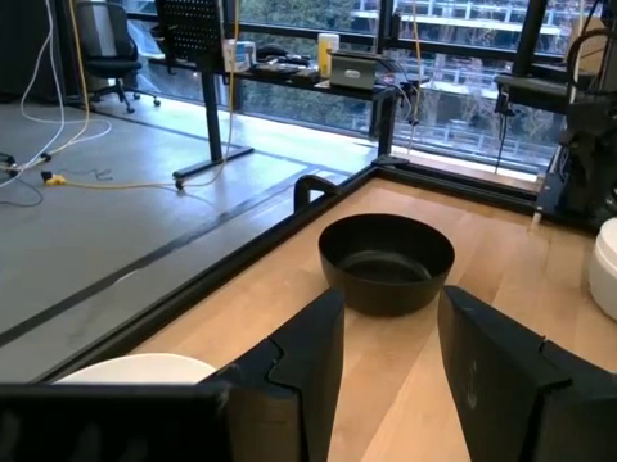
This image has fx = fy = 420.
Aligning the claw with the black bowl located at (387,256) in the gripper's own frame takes 3 cm to the right and 16 cm down.
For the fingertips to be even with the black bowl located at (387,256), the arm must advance 42 cm.
